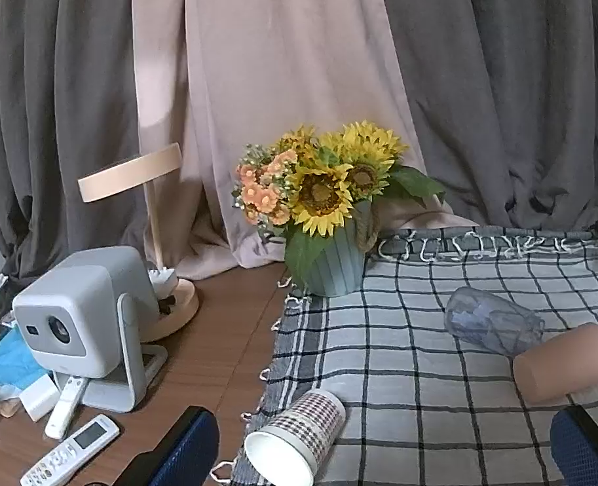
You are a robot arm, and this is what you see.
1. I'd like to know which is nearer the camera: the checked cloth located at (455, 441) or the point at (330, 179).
the checked cloth located at (455, 441)
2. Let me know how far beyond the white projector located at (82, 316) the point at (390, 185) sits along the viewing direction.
24.4cm
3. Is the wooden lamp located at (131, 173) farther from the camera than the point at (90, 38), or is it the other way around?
the point at (90, 38)
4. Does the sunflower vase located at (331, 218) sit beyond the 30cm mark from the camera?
yes
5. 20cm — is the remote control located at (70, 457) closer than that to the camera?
no
